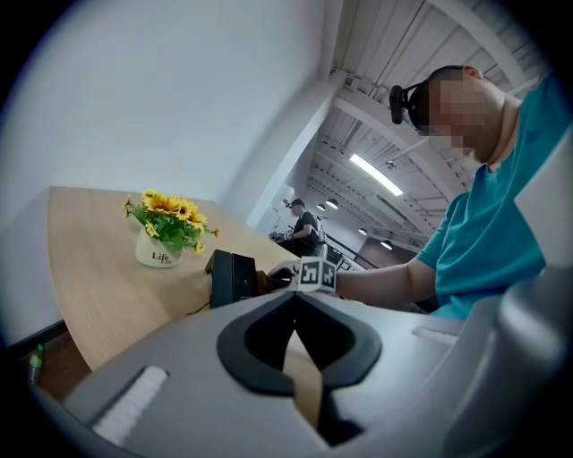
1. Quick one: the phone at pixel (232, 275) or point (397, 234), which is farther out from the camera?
point (397, 234)
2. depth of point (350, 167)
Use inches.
123.3
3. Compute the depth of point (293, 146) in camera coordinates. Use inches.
48.9
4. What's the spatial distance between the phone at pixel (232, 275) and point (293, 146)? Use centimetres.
134.7
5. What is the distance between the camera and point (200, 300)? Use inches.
10.0
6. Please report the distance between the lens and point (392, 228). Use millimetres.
4030
